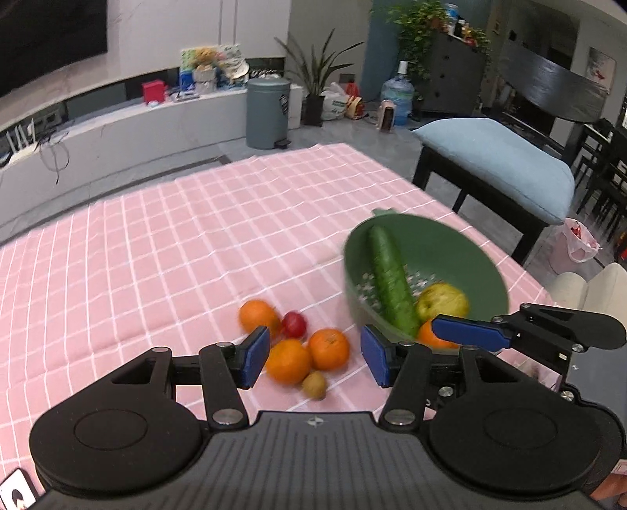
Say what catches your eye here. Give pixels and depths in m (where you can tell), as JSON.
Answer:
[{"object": "green colander", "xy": [486, 263], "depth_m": 0.319}, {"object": "blue cushion", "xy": [509, 165], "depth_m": 0.534}, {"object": "red tomato", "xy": [294, 323], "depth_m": 0.297}, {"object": "orange", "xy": [429, 338]}, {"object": "yellow-green pear", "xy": [440, 302], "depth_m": 0.291}, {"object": "cucumber", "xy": [389, 283], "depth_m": 0.308}]

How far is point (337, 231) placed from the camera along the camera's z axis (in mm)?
446

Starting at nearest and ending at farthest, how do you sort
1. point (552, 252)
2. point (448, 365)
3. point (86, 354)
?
point (448, 365) → point (86, 354) → point (552, 252)

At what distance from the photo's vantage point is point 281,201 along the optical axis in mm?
493

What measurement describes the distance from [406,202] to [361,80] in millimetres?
2194

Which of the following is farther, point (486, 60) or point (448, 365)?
point (486, 60)

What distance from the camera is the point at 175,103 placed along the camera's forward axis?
129.9cm

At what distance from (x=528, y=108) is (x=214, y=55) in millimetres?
3814

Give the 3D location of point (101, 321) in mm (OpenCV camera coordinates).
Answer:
(-266, 75, 283)

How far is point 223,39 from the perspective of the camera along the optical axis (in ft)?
4.486

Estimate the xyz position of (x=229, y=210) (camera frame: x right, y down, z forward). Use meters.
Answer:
(-0.143, -0.082, 0.461)

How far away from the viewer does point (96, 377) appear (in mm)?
232

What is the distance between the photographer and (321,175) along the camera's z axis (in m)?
0.577

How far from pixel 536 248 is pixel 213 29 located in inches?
87.94

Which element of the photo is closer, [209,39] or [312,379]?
[312,379]

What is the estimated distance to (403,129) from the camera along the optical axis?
2.175 meters

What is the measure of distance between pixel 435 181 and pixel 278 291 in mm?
1463

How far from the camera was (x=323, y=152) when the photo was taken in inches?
25.85
